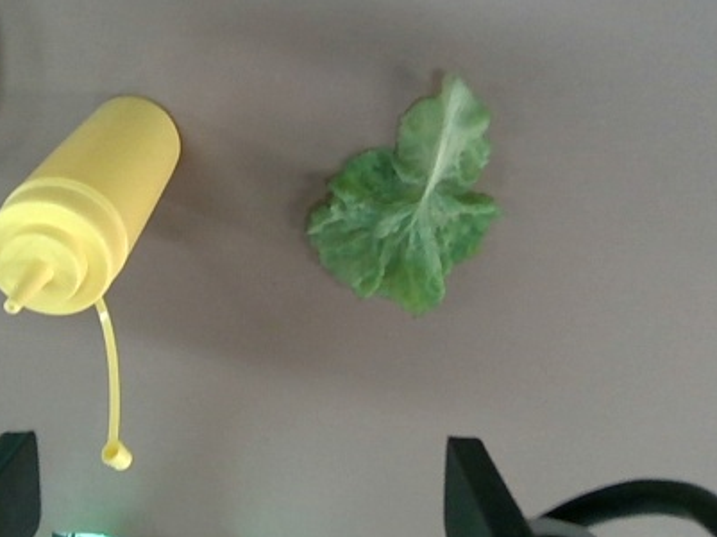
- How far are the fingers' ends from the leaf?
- About 12 in from the leaf.
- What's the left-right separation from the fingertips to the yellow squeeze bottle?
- Just about 4 in left.
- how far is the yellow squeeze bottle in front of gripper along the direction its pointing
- Around 6 in forward.
